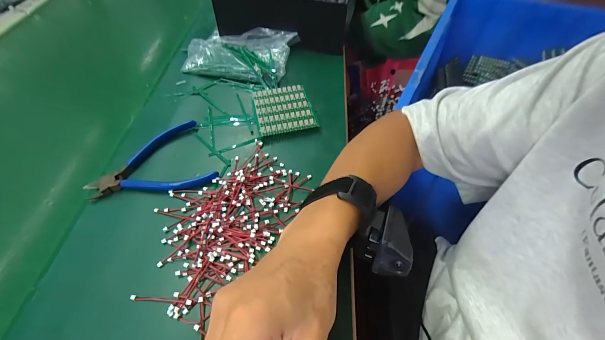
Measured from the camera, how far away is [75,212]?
0.321 meters

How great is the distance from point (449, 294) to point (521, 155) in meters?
0.201

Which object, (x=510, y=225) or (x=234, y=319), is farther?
(x=510, y=225)

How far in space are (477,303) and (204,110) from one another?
419 mm

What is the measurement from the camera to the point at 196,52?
1.560ft

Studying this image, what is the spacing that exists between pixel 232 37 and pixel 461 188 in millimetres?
454

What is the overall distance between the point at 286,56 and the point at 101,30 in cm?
81.8

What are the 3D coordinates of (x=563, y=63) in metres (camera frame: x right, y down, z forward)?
(0.211, -0.086, 0.228)

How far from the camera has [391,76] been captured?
3.786 feet

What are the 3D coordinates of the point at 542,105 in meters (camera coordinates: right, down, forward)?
(0.197, -0.053, 0.232)

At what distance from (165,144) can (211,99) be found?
0.341 ft

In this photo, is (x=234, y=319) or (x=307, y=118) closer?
(x=234, y=319)

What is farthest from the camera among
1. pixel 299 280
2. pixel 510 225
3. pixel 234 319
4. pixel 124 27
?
pixel 124 27

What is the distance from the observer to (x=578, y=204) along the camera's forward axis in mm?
220

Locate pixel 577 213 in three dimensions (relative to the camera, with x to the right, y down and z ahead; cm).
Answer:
(21.6, 3.4, 22.1)

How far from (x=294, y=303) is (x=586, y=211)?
0.766 feet

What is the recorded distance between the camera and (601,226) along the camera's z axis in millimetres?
186

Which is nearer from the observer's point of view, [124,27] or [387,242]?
[387,242]

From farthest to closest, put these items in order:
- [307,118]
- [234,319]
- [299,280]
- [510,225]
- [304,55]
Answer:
1. [304,55]
2. [307,118]
3. [510,225]
4. [299,280]
5. [234,319]

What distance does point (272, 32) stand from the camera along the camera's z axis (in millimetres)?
483

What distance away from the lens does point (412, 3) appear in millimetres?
909

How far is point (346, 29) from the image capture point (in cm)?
62.3

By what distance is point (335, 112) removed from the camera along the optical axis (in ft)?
1.358
